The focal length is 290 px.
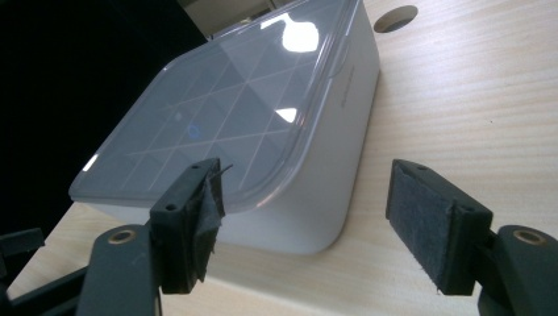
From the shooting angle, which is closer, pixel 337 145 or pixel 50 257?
pixel 337 145

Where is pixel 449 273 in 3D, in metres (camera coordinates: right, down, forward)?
(0.042, 0.029, 0.071)

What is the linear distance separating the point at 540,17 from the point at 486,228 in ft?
0.867

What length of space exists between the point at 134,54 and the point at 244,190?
125.1 cm

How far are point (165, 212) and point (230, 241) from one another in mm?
183

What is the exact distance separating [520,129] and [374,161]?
9.5 centimetres

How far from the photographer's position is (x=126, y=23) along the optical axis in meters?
1.146

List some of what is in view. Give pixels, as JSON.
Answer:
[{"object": "box", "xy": [263, 150]}]

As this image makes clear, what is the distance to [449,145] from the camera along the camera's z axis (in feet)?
0.674

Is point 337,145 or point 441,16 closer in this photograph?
point 337,145

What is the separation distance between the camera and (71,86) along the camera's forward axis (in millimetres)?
1045

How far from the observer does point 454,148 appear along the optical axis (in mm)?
202

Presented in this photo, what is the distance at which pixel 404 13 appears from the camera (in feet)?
1.119

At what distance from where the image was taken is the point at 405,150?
0.221m

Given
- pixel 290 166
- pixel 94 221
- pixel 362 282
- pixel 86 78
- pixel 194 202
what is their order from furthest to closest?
pixel 86 78 → pixel 94 221 → pixel 362 282 → pixel 290 166 → pixel 194 202

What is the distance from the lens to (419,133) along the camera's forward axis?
0.225 meters

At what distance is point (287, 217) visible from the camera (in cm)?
16.9

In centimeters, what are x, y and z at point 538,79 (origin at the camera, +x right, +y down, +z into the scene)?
(18.3, -5.5, 20.0)
